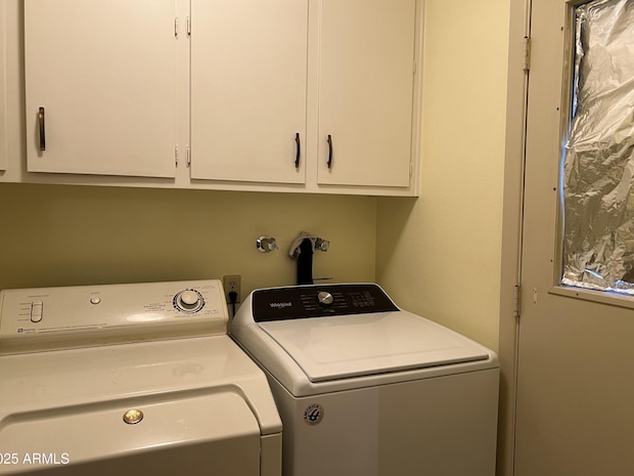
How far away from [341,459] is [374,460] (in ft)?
0.34

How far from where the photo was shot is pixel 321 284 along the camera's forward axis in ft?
6.96

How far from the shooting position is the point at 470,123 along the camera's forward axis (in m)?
1.63

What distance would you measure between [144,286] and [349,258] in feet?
3.15

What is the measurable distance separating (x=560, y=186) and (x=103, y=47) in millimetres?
1401

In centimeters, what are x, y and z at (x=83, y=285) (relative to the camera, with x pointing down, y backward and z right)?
(18, -173, -88)

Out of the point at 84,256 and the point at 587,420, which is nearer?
the point at 587,420

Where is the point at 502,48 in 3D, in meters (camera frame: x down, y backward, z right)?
(-0.61, -1.48, 0.59)

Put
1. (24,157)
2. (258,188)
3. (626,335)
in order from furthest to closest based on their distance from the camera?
(258,188), (24,157), (626,335)

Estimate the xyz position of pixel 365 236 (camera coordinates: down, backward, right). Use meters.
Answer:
(-0.01, -2.24, 0.23)

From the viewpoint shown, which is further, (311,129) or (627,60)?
(311,129)

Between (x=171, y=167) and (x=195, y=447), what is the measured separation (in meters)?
0.88

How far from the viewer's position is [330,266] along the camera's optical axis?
217 centimetres

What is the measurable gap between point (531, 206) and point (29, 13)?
1.55 m

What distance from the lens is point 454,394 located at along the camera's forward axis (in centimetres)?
135

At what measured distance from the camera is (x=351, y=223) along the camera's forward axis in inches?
86.7

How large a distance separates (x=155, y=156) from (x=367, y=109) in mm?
801

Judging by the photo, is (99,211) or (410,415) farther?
(99,211)

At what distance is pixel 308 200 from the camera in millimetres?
2087

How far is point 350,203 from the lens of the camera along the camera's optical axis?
86.3 inches

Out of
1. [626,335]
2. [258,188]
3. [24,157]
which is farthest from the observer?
[258,188]

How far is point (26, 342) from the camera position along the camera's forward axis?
1401mm

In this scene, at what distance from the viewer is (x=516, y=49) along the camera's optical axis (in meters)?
1.41
